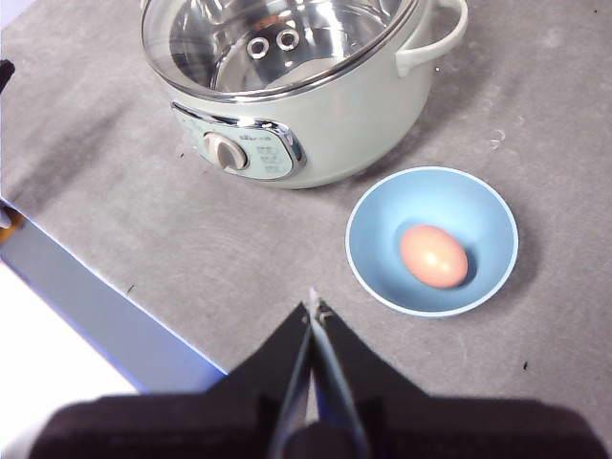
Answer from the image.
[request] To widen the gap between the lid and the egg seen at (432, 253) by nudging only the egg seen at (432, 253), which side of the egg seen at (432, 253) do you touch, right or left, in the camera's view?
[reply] Left
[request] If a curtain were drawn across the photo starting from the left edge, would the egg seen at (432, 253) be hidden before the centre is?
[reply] No
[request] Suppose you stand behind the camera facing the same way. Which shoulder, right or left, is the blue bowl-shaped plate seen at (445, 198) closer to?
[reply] Right
